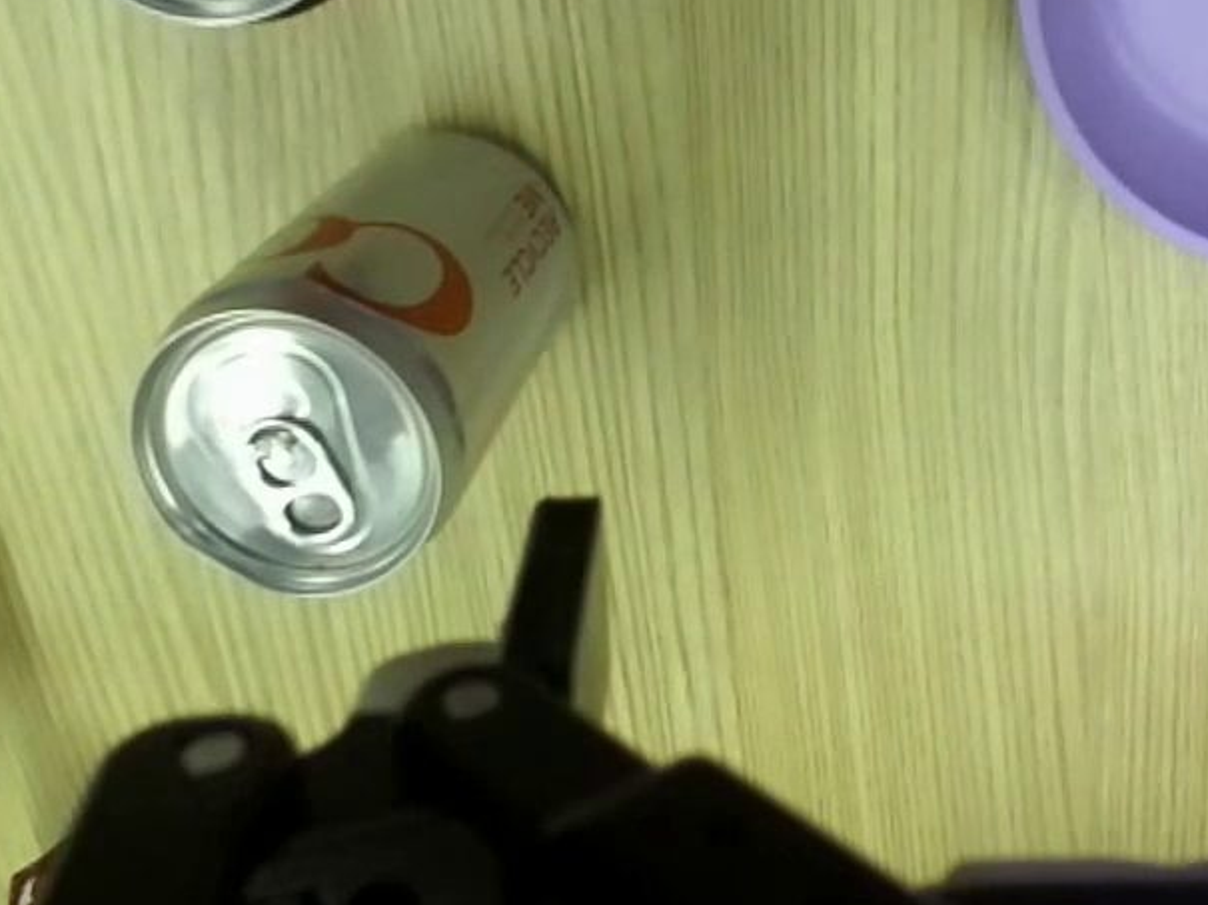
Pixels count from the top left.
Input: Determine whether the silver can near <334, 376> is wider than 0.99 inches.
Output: Yes
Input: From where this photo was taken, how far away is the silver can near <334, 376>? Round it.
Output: About 0.23 metres.
